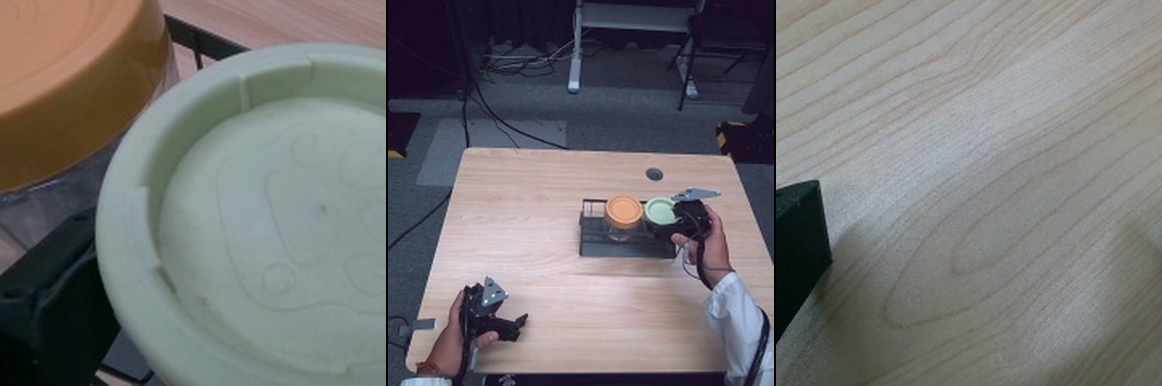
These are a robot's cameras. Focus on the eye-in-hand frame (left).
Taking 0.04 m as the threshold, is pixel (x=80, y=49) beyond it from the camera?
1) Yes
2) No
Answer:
1)
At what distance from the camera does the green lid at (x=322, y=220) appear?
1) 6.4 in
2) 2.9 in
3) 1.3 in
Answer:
2)
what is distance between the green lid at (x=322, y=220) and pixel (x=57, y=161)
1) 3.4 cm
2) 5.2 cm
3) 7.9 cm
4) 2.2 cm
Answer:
2)
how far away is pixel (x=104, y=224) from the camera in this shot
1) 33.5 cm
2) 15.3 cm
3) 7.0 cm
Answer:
3)
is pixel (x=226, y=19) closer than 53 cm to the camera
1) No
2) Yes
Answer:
2)
